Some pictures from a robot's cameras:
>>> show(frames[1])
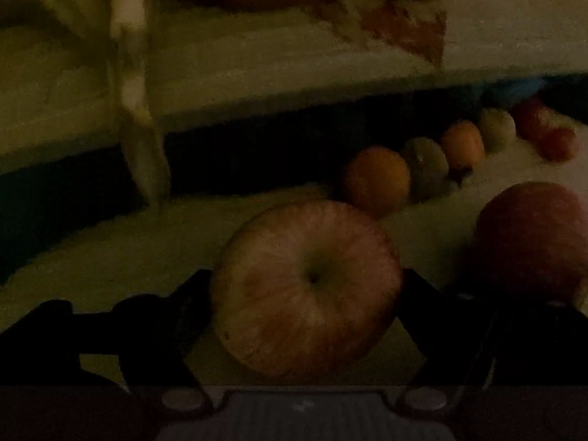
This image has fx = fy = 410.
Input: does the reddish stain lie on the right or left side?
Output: right
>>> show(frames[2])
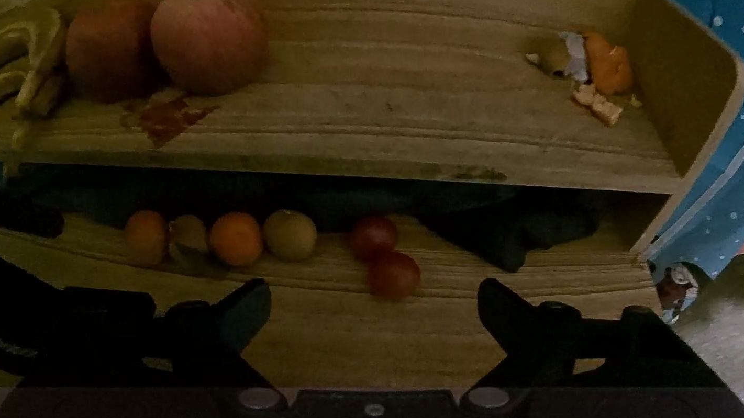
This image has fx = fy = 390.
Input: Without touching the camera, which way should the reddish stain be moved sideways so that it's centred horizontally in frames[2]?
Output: right
